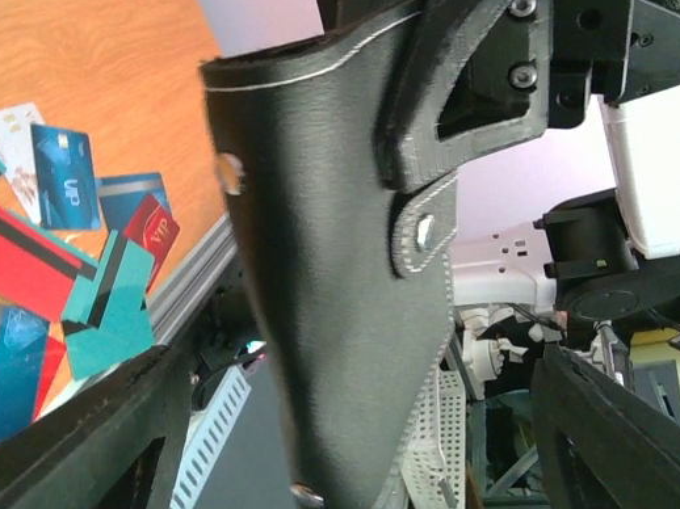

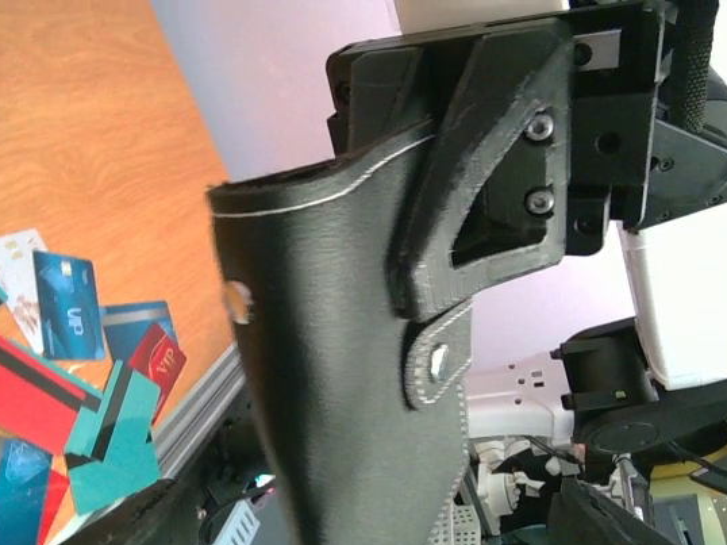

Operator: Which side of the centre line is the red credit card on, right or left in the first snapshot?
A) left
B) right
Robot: A)
